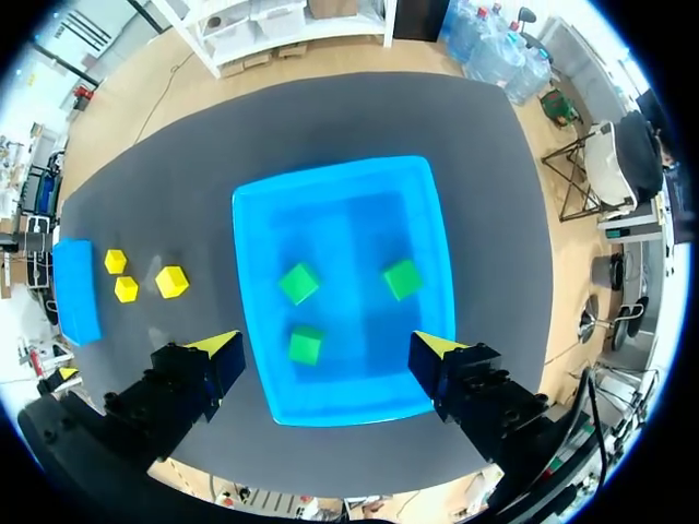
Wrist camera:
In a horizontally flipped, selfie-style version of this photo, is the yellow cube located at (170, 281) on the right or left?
right
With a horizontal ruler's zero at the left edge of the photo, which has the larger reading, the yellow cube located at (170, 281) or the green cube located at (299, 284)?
the green cube
